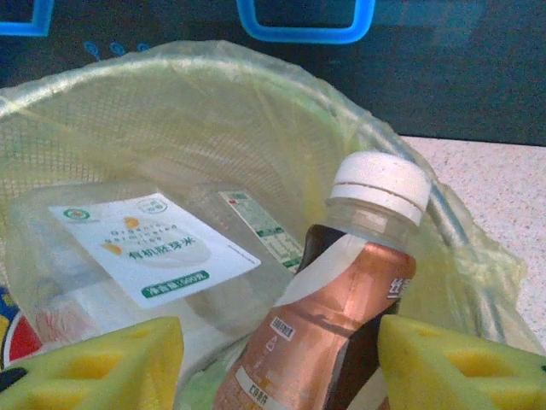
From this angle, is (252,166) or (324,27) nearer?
(252,166)

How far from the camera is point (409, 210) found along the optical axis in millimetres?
101

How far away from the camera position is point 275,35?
0.35 meters

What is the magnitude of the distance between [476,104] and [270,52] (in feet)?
0.82

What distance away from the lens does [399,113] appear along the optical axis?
0.42 m

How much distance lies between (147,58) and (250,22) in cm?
21.8

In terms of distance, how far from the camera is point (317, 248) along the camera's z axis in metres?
0.10

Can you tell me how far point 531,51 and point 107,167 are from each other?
395mm

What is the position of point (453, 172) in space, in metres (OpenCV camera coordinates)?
(0.232, -0.047, 0.429)

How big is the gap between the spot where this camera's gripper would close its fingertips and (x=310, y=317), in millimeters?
10

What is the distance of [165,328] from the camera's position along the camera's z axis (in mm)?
81

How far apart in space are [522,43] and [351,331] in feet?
1.20

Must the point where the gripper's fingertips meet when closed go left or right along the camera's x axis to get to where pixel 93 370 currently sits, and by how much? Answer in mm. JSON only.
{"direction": "left", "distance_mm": 40}

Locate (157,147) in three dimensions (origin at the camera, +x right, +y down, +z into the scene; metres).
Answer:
(-0.076, -0.040, 0.218)

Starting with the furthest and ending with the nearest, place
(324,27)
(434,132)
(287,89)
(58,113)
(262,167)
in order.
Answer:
(434,132) → (324,27) → (262,167) → (58,113) → (287,89)

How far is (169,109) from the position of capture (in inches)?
7.66

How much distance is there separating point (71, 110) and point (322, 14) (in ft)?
0.83

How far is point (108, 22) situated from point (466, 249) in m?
0.43

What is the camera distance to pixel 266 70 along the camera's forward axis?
6.12 inches

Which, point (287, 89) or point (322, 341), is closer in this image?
point (322, 341)

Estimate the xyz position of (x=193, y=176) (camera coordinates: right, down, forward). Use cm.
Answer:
(-5.7, -2.2, 23.4)

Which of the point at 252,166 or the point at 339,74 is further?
the point at 339,74

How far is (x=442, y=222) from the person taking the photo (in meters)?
0.12

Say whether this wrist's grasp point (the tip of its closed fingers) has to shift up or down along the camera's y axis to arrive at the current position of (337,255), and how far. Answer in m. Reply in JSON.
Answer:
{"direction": "up", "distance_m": 0.021}

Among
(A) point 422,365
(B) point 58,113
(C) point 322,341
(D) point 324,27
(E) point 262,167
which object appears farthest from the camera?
(D) point 324,27

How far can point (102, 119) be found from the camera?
0.19 meters

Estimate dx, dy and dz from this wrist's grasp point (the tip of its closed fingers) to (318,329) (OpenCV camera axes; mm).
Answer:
(11, -1, 0)
